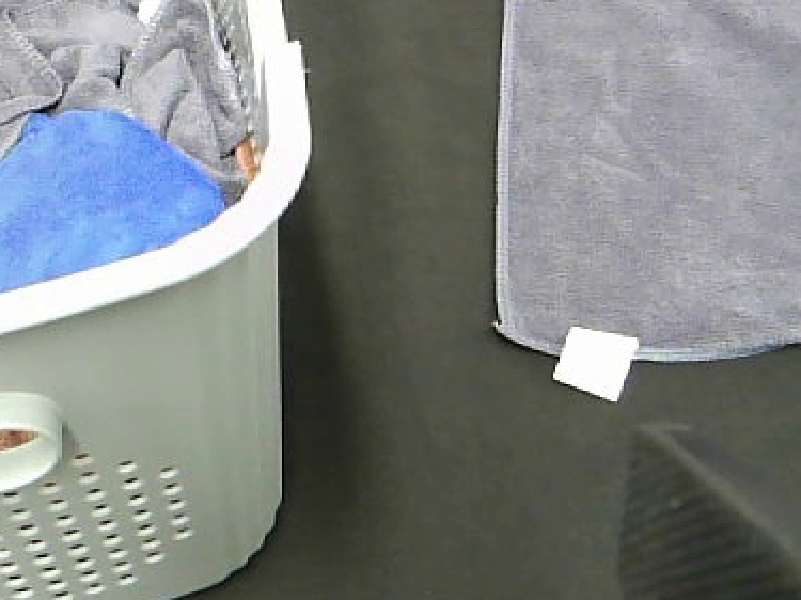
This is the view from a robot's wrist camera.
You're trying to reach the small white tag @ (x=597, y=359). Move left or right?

I'd say right.

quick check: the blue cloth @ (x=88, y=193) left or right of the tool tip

From what I can see, left.

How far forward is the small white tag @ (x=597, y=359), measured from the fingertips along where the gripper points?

Something like 281mm.

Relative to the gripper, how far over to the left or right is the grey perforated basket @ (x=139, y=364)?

I'd say 34mm left.

